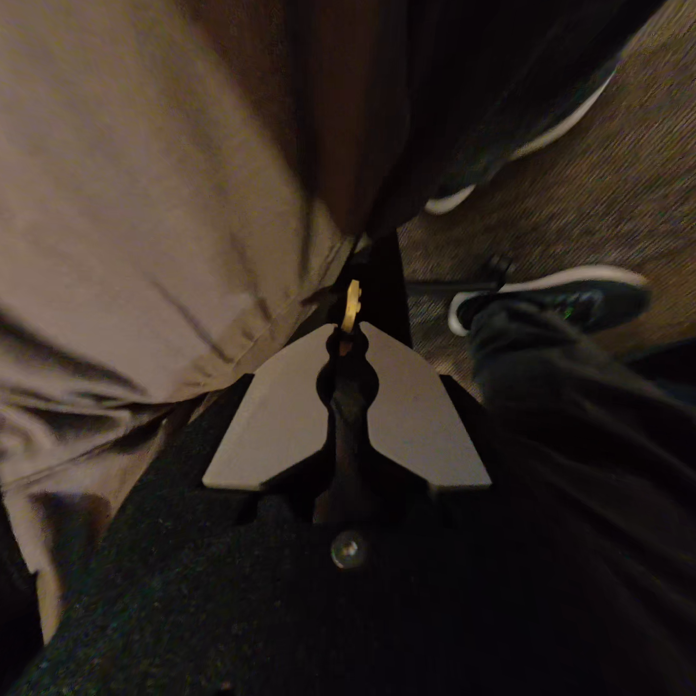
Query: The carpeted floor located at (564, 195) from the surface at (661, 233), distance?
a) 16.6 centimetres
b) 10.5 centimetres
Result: a
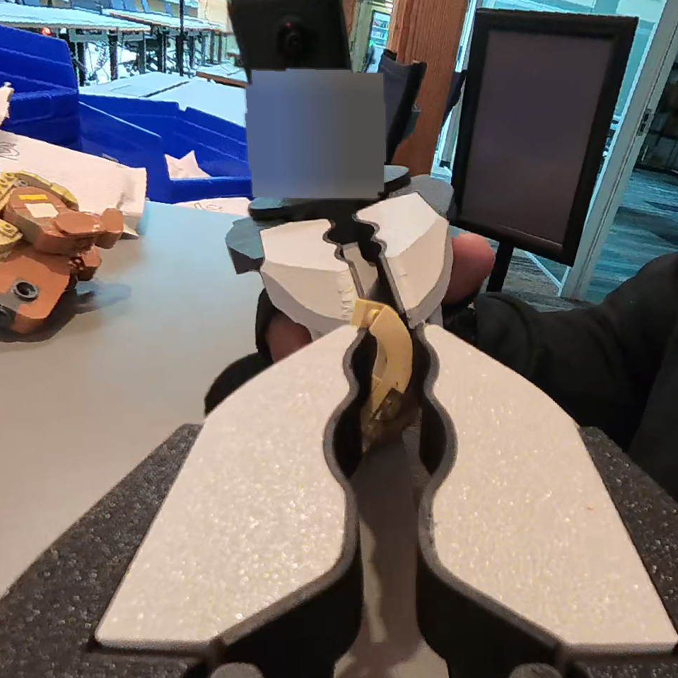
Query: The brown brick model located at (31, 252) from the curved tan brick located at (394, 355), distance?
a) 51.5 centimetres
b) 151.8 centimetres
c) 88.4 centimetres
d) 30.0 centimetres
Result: d
